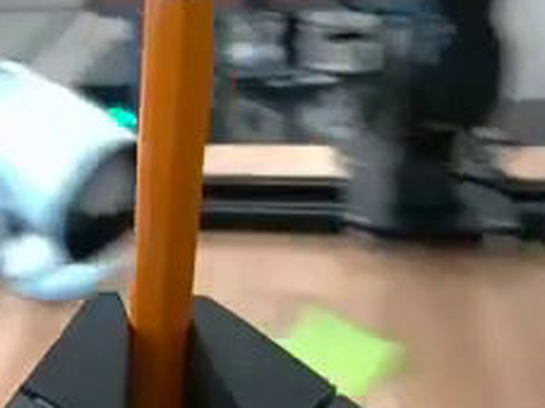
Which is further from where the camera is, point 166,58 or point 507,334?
point 507,334

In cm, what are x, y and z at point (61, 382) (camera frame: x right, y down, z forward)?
(-2.1, 1.8, 7.5)

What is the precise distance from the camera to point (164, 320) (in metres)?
0.092

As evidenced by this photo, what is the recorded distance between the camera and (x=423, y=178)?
0.678m

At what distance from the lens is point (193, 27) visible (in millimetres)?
80

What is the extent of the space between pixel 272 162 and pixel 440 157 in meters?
0.183

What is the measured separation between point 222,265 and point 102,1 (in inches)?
46.24

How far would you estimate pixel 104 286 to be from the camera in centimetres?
62.1

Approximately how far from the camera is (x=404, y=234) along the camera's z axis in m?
0.673

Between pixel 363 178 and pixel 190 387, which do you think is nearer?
pixel 190 387

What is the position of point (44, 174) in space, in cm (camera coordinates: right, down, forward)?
(-16.1, -2.1, 53.4)

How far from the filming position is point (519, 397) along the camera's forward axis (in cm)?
52.3

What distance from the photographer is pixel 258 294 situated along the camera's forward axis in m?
0.617

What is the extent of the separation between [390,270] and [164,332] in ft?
1.866

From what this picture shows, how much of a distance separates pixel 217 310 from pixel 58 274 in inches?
21.21

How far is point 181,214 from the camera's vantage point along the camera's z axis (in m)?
0.086

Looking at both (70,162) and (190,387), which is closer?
(190,387)
